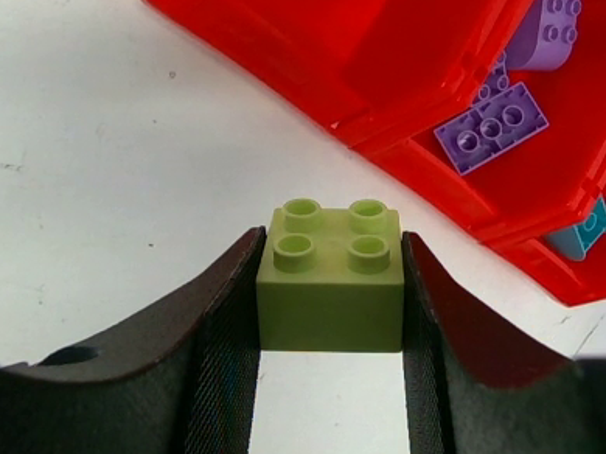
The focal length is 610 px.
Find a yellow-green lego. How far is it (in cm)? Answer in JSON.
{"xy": [331, 279], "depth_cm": 12.1}
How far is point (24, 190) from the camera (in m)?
0.254
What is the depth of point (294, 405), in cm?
36.5
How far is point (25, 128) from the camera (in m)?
0.249
